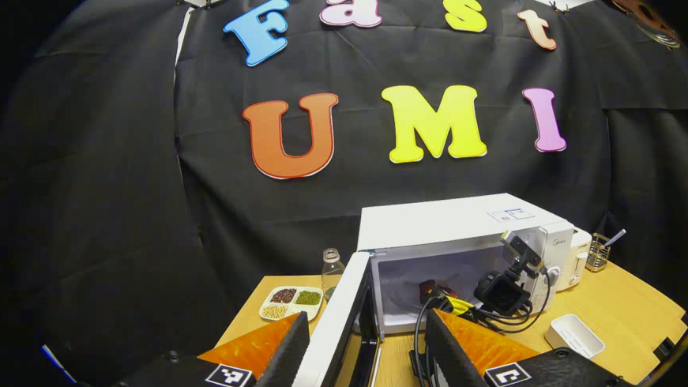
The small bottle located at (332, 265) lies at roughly 0.429m from the camera.
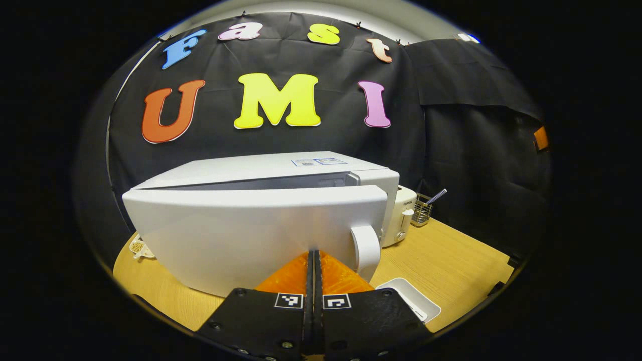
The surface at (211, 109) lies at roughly 0.419m from the camera.
